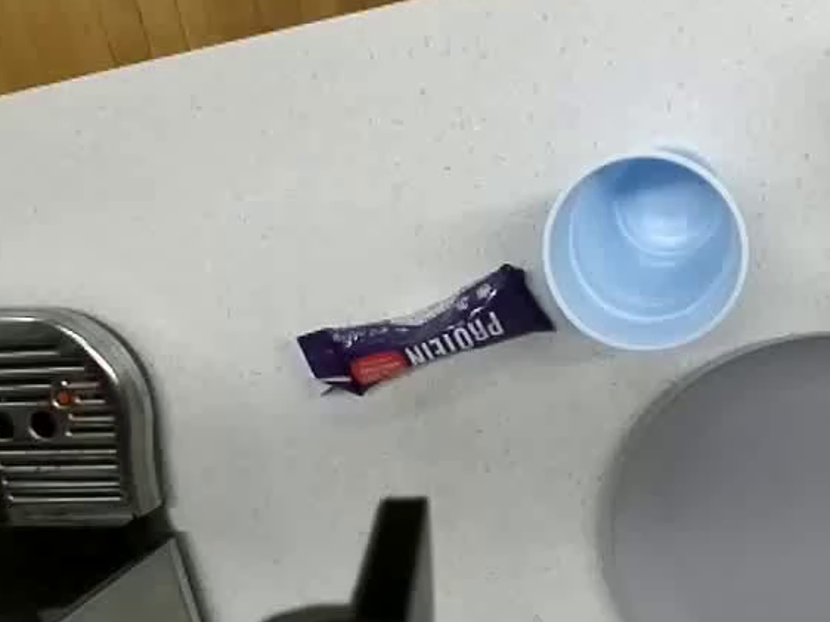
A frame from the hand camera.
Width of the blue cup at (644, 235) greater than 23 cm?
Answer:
no
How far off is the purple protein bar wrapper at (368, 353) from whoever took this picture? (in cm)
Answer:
62.2 cm
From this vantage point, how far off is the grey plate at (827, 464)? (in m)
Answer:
0.615 m
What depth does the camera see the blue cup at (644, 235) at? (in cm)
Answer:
54.5 cm
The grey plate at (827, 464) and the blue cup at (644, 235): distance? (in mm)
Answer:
177 mm
